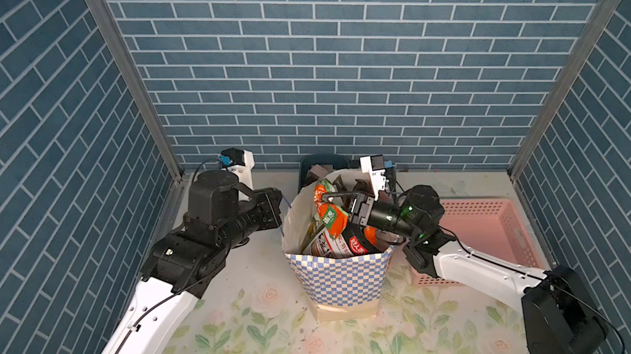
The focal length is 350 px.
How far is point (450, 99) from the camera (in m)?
1.062
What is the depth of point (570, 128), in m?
1.002
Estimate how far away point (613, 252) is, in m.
0.841
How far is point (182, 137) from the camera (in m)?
1.162
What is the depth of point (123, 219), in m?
0.949
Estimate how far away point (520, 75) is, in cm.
100.8
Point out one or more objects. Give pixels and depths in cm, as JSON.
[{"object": "teal plastic bin", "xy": [322, 158], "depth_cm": 120.9}]
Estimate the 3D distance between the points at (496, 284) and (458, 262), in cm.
7.5
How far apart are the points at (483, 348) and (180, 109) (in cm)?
107.2
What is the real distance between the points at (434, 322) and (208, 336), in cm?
56.2
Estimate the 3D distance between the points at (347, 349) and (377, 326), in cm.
9.7
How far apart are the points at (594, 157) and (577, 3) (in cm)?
37.8
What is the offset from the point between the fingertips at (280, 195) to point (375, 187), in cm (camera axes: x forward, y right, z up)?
0.8, 18.7, 1.4
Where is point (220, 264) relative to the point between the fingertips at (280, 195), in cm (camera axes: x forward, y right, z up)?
-19.9, -5.5, -10.1
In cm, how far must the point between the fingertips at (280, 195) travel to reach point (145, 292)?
31.3
